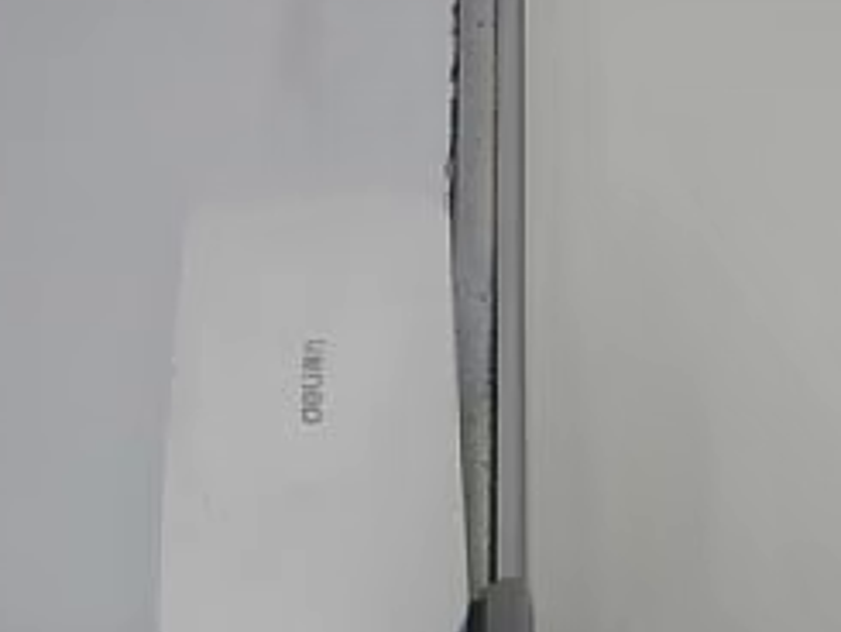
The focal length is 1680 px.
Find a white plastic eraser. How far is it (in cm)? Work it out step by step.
Pixel: (310, 472)
Endpoints: (166, 457), (457, 446)
Size in pixels = sqrt((457 - 166)**2 + (457 - 446)**2) = 291 px
Physical size ~ 6.1 cm
Distance from the camera = focal length * physical size / size in pixels = 1680 * 6.1 / 291 = 35.2 cm
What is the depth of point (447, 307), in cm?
38.3
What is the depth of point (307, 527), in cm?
34.8
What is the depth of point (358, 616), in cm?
33.7
